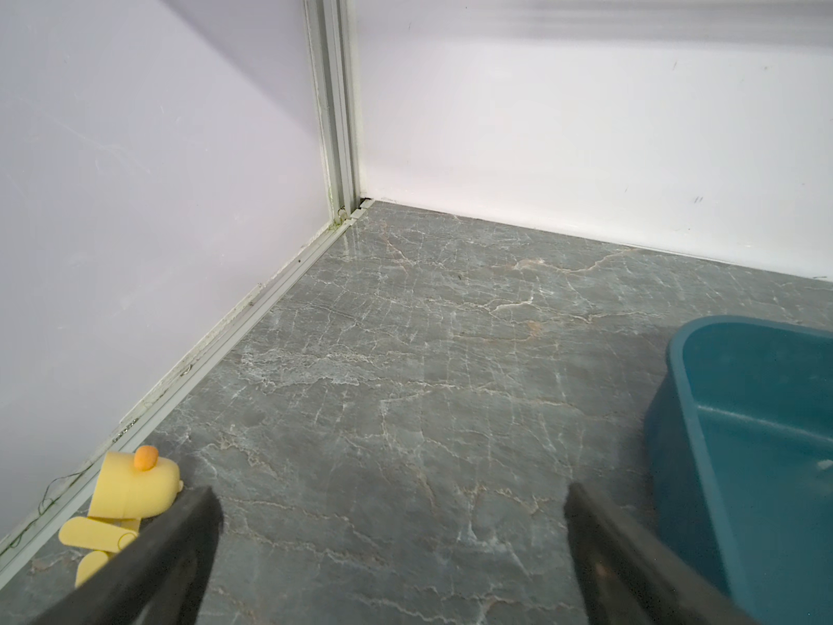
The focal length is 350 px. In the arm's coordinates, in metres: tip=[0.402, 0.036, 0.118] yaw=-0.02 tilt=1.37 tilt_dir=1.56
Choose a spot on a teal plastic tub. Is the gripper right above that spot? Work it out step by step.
Teal plastic tub: pixel (761, 417)
Spot straight below the gripper: (387, 622)
Error right in the image: about 0.228 m
Error up in the image: about 0.083 m
Image right, in the arm's axes = (cos(yaw), sin(yaw)) = (cos(-0.02), sin(-0.02)) = (1.000, -0.020)
Image up, in the arm's axes = (-sin(yaw), cos(yaw)) = (0.020, 1.000)
Move = error right * image right + error up * image up = 0.228 * (1.000, -0.020) + 0.083 * (0.020, 1.000) = (0.230, 0.078) m
New position = tip + move = (0.402, 0.036) + (0.230, 0.078) = (0.632, 0.114) m
Length of the move = sqrt(0.230^2 + 0.078^2) = 0.243 m
Lined up (within 0.02 m)? 0.243 >= 0.02, so no
